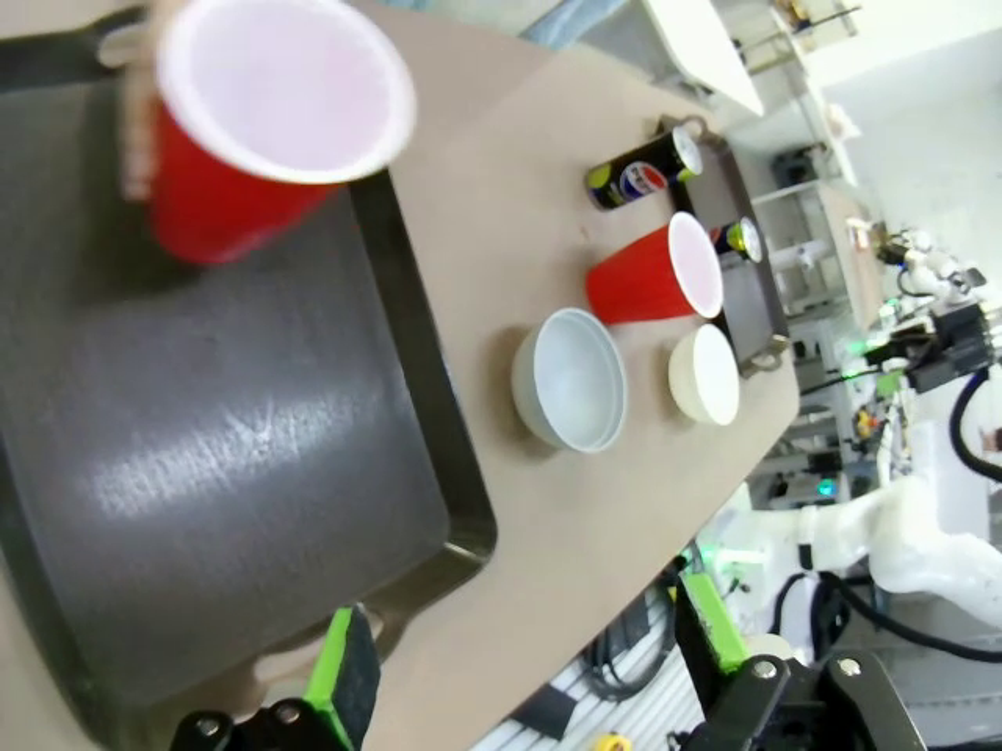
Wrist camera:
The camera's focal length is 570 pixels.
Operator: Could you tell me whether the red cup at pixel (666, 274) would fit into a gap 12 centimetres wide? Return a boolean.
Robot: True
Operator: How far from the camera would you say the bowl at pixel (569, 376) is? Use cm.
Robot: 47.3
